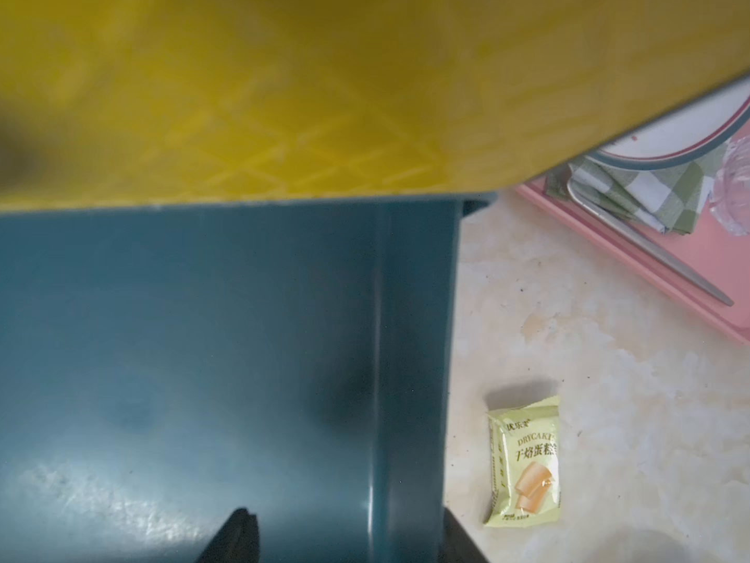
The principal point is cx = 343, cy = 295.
pos of the yellow packet relative to cam, x right, y up, z backward, in millimetres Answer: (118, -92, -227)
